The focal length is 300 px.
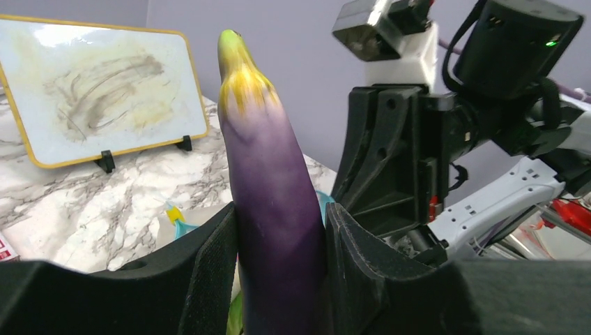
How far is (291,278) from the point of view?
0.124m

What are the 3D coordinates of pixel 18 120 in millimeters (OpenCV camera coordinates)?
(-384, -70, 410)

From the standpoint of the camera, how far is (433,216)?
221 mm

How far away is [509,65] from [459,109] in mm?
42

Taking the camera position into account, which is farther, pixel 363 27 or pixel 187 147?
pixel 187 147

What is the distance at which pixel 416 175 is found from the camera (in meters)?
0.210

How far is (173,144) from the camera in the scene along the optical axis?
61.0 cm

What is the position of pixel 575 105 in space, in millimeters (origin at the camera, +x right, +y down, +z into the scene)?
(272, -64, 293)

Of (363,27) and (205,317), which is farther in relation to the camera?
(363,27)

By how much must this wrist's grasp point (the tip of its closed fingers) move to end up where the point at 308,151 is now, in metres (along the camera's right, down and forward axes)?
(0.035, -0.074, 0.680)

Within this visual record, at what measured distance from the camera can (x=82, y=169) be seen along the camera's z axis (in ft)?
1.573

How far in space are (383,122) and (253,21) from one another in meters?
0.619

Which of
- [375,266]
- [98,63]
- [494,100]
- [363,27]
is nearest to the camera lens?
[375,266]

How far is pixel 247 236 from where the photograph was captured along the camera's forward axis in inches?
4.99

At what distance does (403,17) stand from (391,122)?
0.065m

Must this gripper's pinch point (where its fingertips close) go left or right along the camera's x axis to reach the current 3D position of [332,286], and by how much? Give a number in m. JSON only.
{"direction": "right", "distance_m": 0.021}

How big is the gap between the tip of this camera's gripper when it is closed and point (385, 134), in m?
0.093

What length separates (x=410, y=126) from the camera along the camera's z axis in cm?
19.8

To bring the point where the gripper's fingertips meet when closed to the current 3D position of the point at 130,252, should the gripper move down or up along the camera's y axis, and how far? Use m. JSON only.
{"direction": "down", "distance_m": 0.094}

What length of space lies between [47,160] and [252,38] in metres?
0.493

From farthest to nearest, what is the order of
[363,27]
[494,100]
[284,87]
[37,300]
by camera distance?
1. [284,87]
2. [494,100]
3. [363,27]
4. [37,300]

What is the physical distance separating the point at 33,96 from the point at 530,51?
1.892 ft

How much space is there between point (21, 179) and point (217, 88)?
486mm

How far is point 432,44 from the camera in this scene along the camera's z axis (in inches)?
7.86

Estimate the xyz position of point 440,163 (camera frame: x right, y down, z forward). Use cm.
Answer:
(9.9, -0.5, 20.8)

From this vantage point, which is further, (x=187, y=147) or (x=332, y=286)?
(x=187, y=147)

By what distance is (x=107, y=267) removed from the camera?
38.9 centimetres
